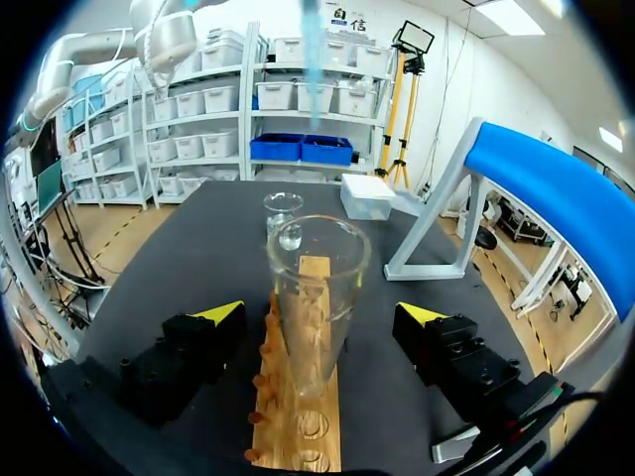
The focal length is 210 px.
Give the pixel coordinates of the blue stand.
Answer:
[556,189]

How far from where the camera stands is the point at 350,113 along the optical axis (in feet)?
4.741

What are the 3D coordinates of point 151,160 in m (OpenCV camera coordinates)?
(-1.815, -0.761, 1.582)

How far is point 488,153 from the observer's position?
0.558 feet

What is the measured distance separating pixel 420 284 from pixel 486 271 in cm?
188.6

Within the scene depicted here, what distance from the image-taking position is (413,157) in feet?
7.121

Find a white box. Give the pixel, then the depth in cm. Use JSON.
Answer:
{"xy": [367, 194], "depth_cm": 44.4}

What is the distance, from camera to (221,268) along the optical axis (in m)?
0.305

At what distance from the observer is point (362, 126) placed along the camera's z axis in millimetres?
2011

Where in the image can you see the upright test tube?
(316,298)

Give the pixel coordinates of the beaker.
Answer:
(284, 217)

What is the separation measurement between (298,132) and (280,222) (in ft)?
6.646

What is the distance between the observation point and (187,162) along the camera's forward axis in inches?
63.72

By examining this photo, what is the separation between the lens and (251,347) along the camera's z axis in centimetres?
20.5

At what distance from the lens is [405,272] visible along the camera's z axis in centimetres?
32.0

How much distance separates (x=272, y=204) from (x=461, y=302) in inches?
14.03

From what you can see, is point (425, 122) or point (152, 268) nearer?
point (152, 268)

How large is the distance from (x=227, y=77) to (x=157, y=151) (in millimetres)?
1042

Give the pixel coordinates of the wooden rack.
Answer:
(299, 429)

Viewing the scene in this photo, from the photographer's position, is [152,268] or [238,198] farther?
[238,198]

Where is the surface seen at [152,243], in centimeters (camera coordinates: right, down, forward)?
(-34.8, 2.4, 32.6)
